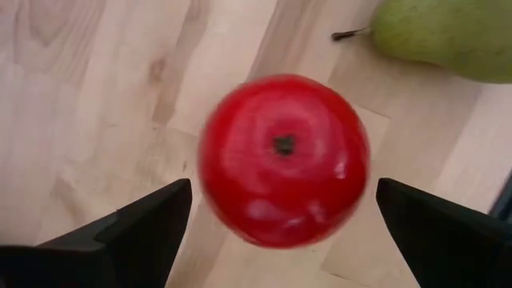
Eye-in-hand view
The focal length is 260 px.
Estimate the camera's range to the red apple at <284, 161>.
around 0.088m
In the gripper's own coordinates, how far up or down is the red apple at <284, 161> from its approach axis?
0.021m up
